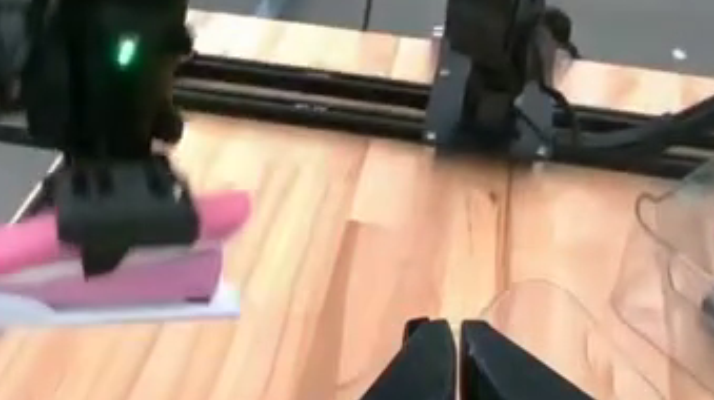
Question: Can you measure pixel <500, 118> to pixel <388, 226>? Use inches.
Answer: around 6.0 inches

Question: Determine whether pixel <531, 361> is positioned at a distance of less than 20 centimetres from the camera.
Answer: yep

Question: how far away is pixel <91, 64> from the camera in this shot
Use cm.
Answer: around 30.3 centimetres

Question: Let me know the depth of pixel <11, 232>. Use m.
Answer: around 0.383 metres

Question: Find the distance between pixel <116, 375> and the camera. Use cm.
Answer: around 50.5 centimetres

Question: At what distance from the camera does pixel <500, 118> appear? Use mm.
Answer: around 649 millimetres

